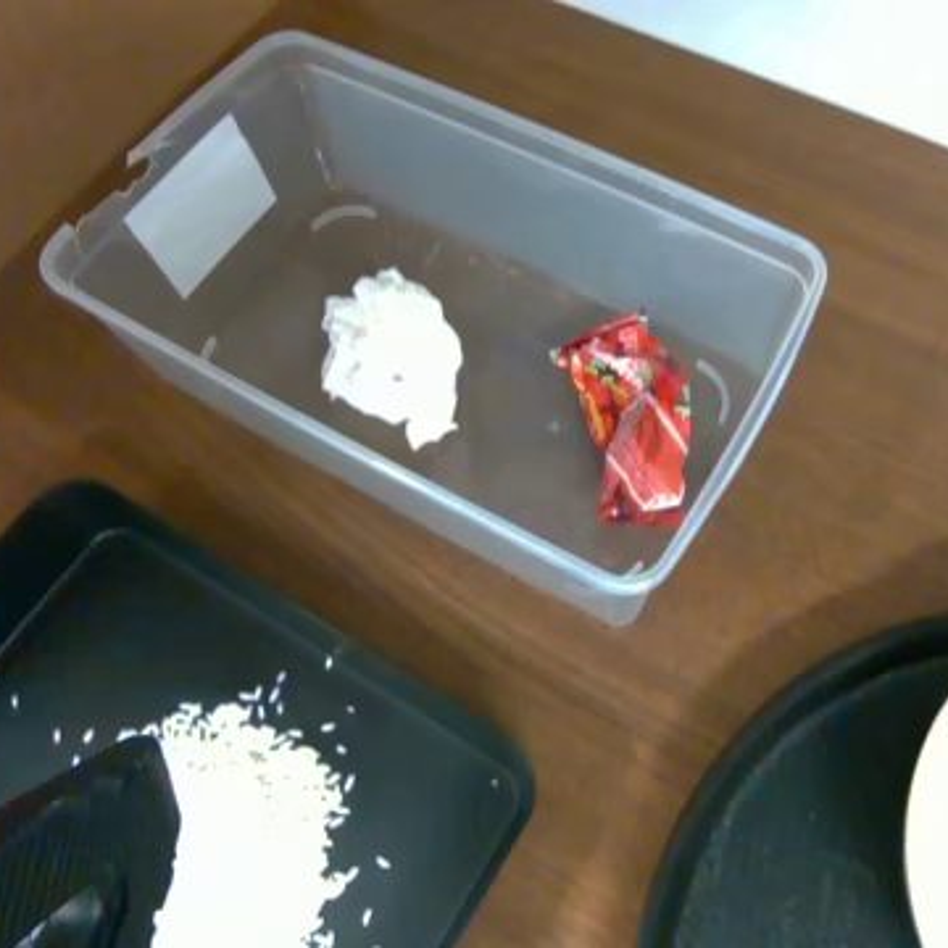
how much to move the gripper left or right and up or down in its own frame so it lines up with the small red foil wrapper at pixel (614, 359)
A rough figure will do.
right by 0.01m / down by 0.07m
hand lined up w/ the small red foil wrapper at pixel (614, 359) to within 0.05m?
nope
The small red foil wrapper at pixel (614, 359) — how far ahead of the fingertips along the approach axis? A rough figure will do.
about 0.34m
